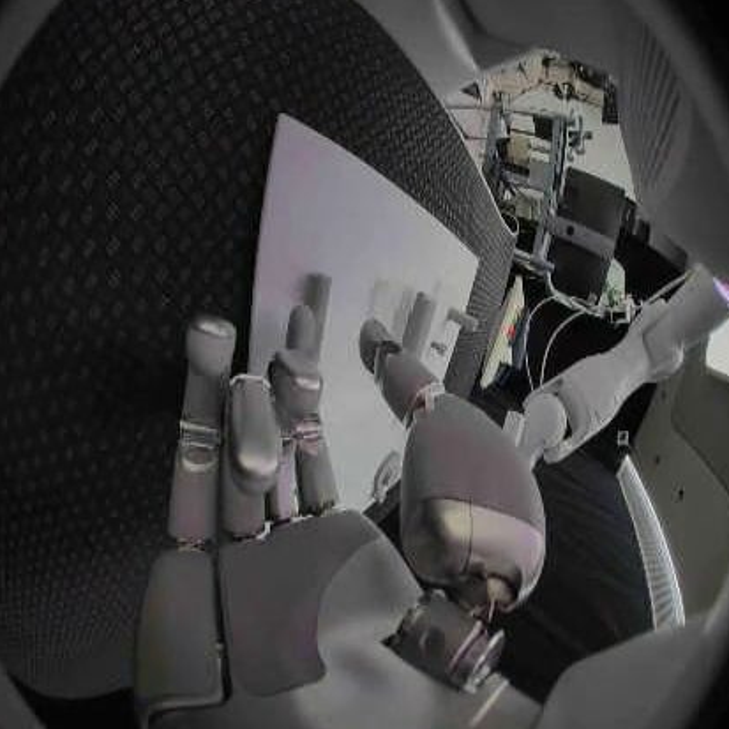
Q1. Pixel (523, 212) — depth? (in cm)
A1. 149.3 centimetres

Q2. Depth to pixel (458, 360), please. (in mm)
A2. 493 millimetres

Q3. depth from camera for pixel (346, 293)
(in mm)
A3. 180 millimetres

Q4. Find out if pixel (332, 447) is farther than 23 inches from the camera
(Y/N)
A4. N

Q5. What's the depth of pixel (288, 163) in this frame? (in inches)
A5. 4.4 inches

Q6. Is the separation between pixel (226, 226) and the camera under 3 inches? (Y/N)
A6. N

